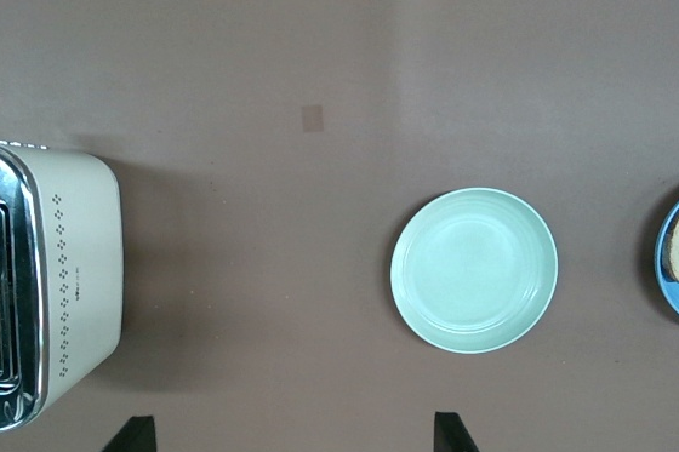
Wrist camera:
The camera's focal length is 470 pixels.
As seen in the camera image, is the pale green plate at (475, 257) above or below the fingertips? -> above
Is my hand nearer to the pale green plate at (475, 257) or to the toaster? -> the toaster
